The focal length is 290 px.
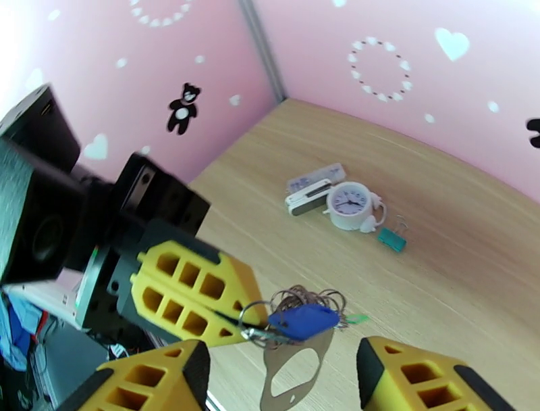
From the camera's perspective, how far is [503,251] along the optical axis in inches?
15.63

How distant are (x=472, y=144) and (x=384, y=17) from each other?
0.331 m

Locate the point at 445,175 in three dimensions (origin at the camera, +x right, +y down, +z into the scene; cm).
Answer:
(36.0, -8.1, 53.5)

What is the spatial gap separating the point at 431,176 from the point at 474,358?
1.262 ft

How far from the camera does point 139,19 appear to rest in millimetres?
499

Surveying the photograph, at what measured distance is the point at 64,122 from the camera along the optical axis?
129 mm

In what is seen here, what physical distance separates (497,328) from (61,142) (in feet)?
1.919

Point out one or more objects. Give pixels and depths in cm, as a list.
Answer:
- green key [356, 317]: 43.1 cm
- blue key [303, 320]: 11.9 cm
- wooden table [459, 223]: 46.4 cm
- round white clock [349, 202]: 53.3 cm
- teal binder clip [391, 239]: 47.8 cm

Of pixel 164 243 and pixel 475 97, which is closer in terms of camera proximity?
pixel 164 243

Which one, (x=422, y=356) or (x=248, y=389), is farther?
(x=248, y=389)

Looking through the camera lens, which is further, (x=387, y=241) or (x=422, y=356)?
(x=387, y=241)

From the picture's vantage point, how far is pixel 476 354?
319 millimetres

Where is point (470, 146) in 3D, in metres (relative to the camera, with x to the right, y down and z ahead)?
(0.423, -0.148, 0.509)

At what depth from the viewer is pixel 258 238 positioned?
58.1 centimetres

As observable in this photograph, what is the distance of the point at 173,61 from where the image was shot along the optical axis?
0.627 m

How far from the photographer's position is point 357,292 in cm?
45.6

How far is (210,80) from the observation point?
728 millimetres

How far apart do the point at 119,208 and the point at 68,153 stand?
63mm
